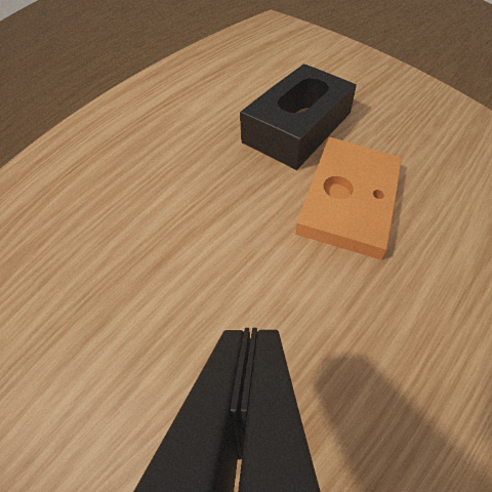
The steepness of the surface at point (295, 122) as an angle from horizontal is 0 degrees.
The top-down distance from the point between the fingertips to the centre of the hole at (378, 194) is 11 centimetres.
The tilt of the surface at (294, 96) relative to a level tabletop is 90 degrees.
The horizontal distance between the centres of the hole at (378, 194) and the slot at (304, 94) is 8 centimetres.
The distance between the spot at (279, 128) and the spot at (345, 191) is 5 centimetres.
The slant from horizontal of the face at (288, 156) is 90 degrees.
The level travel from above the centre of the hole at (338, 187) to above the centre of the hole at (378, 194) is 2 centimetres.
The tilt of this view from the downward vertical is 31 degrees.
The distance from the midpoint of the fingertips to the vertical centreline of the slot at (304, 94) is 16 centimetres.
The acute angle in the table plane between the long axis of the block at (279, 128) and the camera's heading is 41 degrees.
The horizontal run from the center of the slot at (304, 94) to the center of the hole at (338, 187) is 6 centimetres.
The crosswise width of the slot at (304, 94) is 2 centimetres.
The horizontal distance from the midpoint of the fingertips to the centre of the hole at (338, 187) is 10 centimetres.
